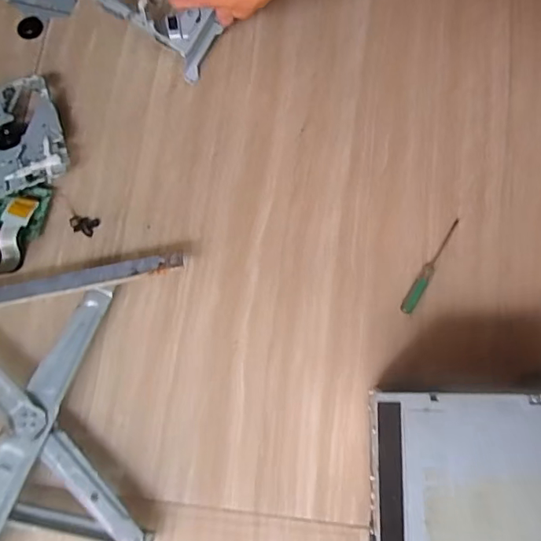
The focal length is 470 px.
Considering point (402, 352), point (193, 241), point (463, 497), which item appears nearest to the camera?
point (463, 497)

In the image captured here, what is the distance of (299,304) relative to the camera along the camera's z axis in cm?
50.1

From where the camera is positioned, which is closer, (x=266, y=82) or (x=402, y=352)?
(x=402, y=352)

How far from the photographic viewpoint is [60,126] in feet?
1.811

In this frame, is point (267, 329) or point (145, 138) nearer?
point (267, 329)

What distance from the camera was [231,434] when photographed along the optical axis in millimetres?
491

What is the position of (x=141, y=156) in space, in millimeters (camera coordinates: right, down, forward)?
(-148, -132, 554)

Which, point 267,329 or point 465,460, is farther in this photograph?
point 267,329

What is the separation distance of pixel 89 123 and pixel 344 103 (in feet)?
0.980

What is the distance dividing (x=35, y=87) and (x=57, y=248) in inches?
7.38

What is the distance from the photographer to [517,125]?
0.509 metres

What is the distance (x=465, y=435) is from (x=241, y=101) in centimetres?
42.6

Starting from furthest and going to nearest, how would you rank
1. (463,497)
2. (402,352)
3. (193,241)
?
(193,241) → (402,352) → (463,497)

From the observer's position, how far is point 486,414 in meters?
0.366

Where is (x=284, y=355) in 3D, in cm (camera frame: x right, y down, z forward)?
(1.6, 9.0, 49.5)

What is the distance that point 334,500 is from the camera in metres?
0.475

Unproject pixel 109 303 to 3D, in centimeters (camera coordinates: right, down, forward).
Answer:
(-16.8, 3.5, 51.0)

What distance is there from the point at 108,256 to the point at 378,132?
33.1cm

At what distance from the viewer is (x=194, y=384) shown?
0.497m

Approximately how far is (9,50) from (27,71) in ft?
0.124

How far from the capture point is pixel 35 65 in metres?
0.586

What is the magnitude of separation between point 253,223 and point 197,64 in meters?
0.205

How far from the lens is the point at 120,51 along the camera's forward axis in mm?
576
